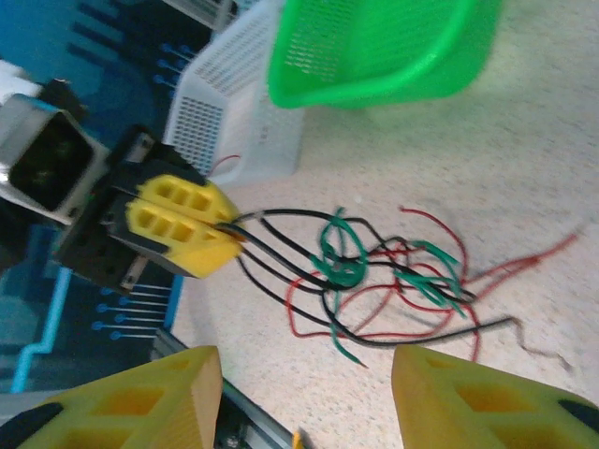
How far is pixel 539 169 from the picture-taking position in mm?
279

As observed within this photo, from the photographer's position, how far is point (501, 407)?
0.229 ft

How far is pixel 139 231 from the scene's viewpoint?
7.72 inches

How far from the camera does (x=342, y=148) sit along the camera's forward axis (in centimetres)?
46.6

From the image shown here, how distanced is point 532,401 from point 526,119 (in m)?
0.298

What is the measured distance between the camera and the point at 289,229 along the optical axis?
51.4 centimetres

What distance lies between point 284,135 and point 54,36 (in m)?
0.525

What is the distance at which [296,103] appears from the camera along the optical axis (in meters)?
0.393

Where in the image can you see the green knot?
[339, 264]

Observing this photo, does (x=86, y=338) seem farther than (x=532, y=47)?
Yes

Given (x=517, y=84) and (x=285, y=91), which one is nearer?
(x=517, y=84)

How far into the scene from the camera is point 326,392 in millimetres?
397

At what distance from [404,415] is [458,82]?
319 mm

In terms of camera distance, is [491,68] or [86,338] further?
[86,338]

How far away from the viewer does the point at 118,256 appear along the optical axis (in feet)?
0.741

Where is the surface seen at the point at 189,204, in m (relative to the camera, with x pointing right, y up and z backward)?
(-0.062, 0.013, -0.203)

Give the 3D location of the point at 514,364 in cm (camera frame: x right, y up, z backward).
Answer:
(15.6, -9.9, -26.5)
